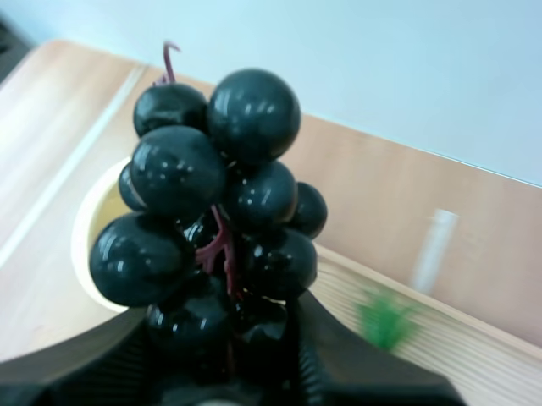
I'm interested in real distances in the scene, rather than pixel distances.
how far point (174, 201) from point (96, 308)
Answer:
around 34.5 cm
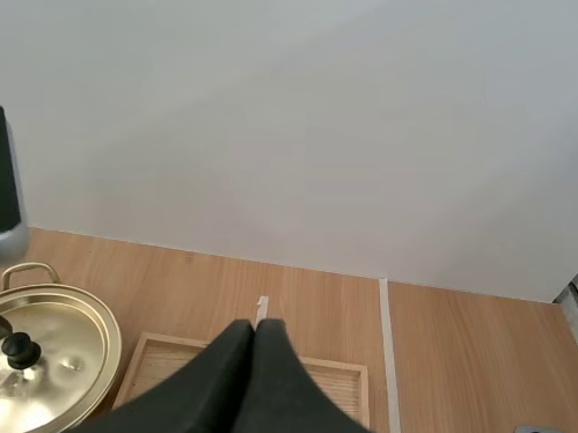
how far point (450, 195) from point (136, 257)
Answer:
around 41.6 cm
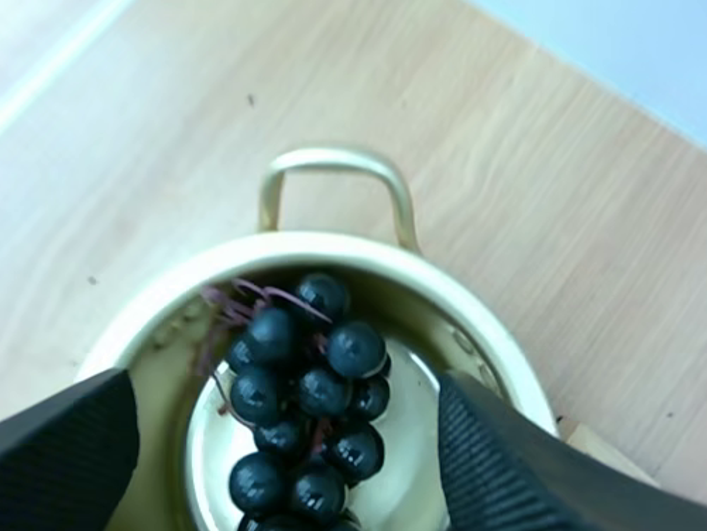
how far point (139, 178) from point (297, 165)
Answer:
around 8.2 cm
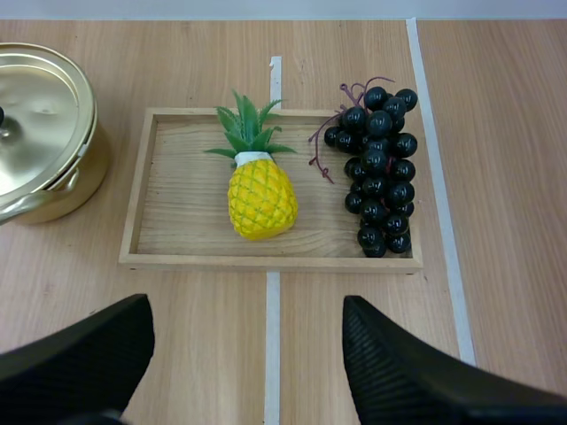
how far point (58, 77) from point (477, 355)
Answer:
around 43.8 cm
